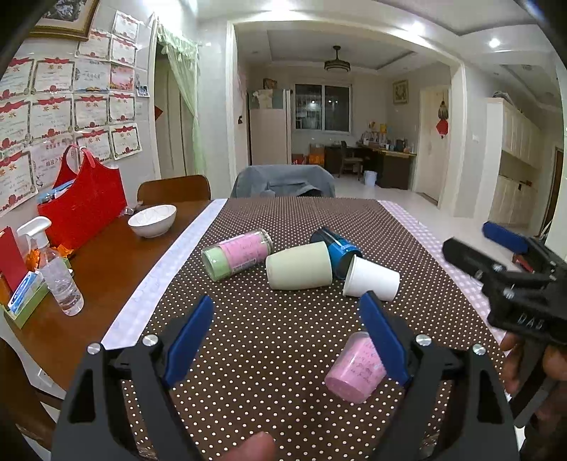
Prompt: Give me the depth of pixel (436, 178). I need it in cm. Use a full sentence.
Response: From the viewpoint of this photo, pixel (436, 178) is 306.0 centimeters away.

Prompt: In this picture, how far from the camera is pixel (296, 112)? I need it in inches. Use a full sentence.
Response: The distance from the camera to pixel (296, 112) is 172.1 inches.

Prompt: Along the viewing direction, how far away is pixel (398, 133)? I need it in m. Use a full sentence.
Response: The depth of pixel (398, 133) is 3.776 meters.

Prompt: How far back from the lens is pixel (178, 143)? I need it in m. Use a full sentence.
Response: Pixel (178, 143) sits 2.019 meters from the camera.

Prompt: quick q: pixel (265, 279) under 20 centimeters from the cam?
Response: No

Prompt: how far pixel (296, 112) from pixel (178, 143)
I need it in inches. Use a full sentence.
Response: A straight line from pixel (296, 112) to pixel (178, 143) would be 129.9 inches long.

